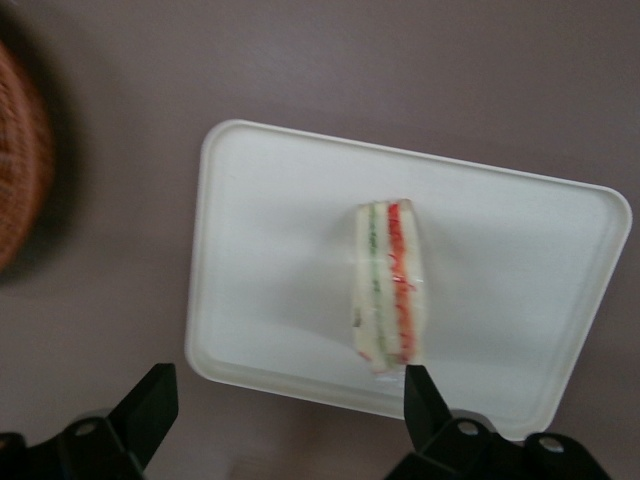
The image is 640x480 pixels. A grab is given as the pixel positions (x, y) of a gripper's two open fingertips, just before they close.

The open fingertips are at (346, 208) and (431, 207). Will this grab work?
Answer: No

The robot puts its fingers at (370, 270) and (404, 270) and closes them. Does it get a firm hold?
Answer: No

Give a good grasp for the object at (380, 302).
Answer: [[342, 286], [434, 290]]

